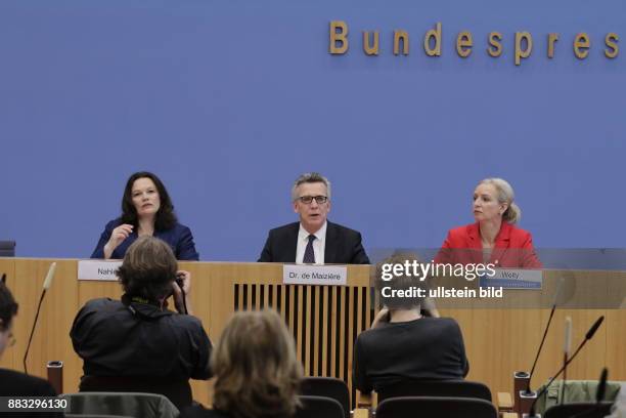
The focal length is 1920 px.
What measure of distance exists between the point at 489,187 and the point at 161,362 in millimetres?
3936

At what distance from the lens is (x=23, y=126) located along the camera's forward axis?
1362cm

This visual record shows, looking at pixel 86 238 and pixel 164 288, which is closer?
pixel 164 288

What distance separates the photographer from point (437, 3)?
1347 centimetres

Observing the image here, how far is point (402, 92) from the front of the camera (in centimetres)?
1363

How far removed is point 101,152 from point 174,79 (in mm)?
733

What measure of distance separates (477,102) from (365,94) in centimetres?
80

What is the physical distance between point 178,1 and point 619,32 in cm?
313

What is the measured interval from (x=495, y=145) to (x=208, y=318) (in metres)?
4.41

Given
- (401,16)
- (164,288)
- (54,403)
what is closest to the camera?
(54,403)

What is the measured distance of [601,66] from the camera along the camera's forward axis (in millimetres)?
13648

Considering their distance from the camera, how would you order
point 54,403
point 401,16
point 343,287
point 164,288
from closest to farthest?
1. point 54,403
2. point 164,288
3. point 343,287
4. point 401,16

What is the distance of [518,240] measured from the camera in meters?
10.4

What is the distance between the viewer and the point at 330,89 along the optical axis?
1361 cm

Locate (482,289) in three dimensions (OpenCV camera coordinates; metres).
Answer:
(0.86, 0.41, 9.74)

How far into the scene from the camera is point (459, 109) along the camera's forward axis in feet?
45.0

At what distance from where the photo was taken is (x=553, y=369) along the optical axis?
9.65 metres

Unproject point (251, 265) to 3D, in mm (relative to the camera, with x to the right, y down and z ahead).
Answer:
(-318, 292, 9867)

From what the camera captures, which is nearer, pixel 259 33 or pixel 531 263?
pixel 531 263

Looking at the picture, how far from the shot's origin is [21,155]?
13633 mm

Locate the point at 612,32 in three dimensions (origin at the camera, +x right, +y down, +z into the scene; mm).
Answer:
(2117, -1248, 13578)

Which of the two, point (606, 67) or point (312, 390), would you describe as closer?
point (312, 390)

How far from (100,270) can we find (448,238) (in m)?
2.03
